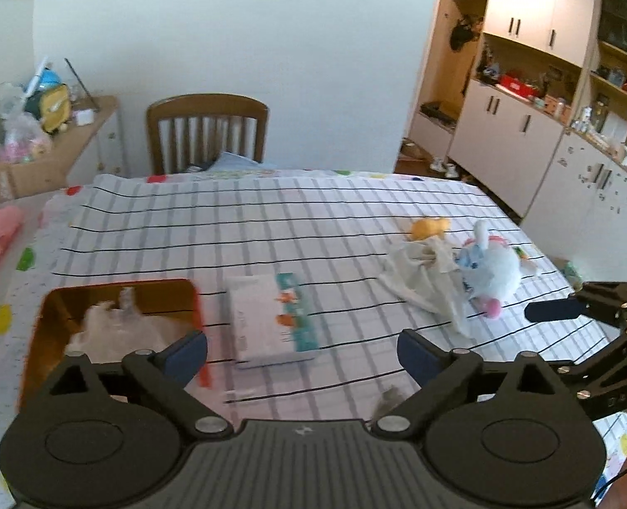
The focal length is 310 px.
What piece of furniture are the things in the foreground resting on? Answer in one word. Table
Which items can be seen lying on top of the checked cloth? There is a brown tray holding a plastic bag, a white and teal pack, a pale crumpled cloth, a small orange-yellow toy and a white plush toy.
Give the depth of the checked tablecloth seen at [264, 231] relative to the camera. About 466 millimetres.
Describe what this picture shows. Black gripper parts are in front of a cloth-covered table with several small items on it, in a room with white cabinets and a wooden chair.
